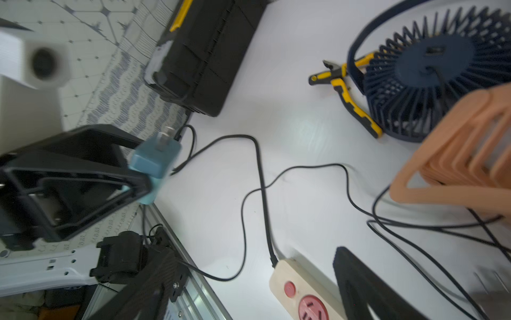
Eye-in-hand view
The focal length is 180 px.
Prompt: Toward which side of the photo does the red button located at (290, 289) have to be moved to sit in line with the gripper? Return JSON.
Response: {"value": "left"}

Prompt: In the camera image, which side of the gripper is the cream power strip located at (304, 297) on: left or right? Return JSON.
Response: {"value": "right"}

